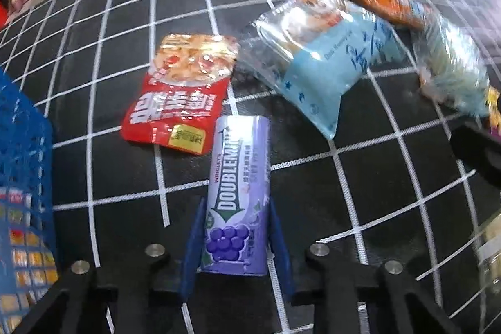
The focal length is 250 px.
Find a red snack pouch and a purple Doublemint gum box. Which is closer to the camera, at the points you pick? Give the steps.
Red snack pouch: at (175, 112), depth: about 13.7 cm
Purple Doublemint gum box: at (239, 180), depth: about 10.4 cm
Comparison: 10.4 < 13.7
Closer: purple Doublemint gum box
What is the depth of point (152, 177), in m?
0.128
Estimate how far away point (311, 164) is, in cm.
12.6
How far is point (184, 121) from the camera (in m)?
0.135
